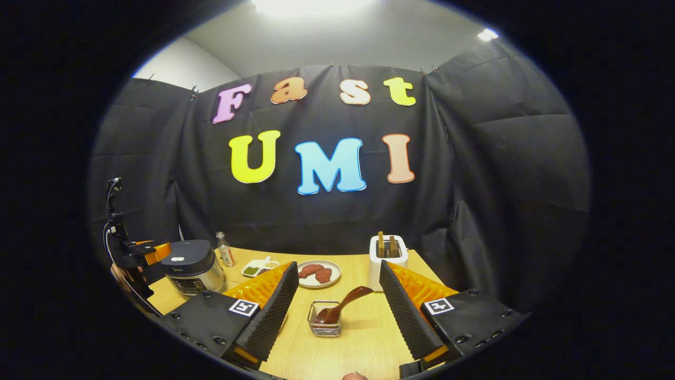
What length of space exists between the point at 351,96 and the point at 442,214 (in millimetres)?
971

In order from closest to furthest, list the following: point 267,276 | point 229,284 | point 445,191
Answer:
point 267,276, point 229,284, point 445,191

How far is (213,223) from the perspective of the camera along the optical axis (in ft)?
2.911

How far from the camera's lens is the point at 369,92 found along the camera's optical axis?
0.877 m

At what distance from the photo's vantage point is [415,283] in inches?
3.68

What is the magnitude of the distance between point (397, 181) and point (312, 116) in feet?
2.083

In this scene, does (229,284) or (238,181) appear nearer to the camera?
(229,284)

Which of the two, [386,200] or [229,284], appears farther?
[386,200]

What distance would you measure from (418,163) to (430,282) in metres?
0.937

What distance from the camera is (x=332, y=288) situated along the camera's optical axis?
535 mm

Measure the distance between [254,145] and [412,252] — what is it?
3.585 feet

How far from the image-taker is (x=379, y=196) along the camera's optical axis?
89.6cm

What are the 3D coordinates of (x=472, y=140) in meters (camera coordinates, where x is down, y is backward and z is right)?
(-0.332, -0.664, 0.736)

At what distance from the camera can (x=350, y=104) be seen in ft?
2.870

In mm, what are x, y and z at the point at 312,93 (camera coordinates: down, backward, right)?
(-702, -872, -160)

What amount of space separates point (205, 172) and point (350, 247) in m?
1.086

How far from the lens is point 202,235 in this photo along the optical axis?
0.895 metres

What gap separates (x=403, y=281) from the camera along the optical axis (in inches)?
3.90

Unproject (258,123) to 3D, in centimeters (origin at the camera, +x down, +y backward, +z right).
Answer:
(-48.2, -86.9, -49.0)

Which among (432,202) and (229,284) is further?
(432,202)

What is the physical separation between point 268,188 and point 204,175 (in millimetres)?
526

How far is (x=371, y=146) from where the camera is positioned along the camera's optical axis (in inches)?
34.89

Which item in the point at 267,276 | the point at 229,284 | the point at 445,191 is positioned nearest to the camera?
the point at 267,276
